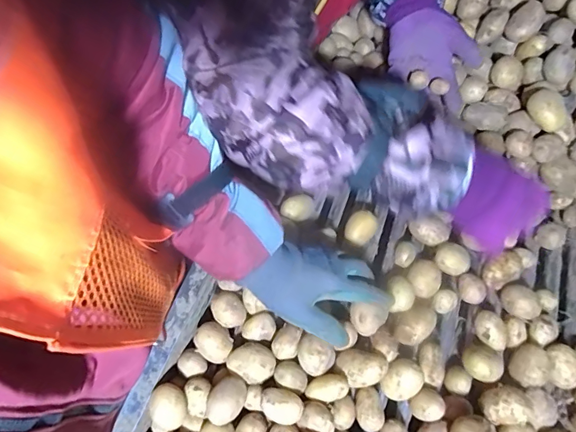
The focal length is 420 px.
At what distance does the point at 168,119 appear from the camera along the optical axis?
1.133ft

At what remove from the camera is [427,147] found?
37.1 centimetres

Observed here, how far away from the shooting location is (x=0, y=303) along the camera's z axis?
184mm

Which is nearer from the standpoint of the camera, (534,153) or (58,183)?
(58,183)

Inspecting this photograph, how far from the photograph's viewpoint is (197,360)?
50.1 cm

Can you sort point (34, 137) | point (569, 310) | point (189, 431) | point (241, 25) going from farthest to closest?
point (569, 310)
point (189, 431)
point (241, 25)
point (34, 137)

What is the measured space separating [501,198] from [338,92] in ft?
0.65

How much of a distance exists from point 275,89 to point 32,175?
0.21 metres

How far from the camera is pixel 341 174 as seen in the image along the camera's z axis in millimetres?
380

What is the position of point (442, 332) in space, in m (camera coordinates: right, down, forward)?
(0.202, 0.151, 0.543)

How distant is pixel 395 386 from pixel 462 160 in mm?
263

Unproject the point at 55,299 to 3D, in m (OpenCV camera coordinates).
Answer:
(-0.120, 0.043, 0.220)

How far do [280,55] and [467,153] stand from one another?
18.8 cm

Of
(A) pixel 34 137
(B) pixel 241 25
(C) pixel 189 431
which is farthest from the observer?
(C) pixel 189 431

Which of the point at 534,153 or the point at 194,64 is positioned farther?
the point at 534,153

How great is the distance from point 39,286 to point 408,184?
29.4 cm

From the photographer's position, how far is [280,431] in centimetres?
44.4

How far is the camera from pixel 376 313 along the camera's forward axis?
48.6 centimetres

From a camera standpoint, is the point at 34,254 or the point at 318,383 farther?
the point at 318,383

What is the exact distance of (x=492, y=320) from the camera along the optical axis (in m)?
0.51

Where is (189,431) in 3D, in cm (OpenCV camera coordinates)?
(-10.5, 23.1, 45.7)

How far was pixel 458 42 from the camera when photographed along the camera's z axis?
0.53 m

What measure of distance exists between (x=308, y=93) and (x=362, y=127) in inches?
2.21
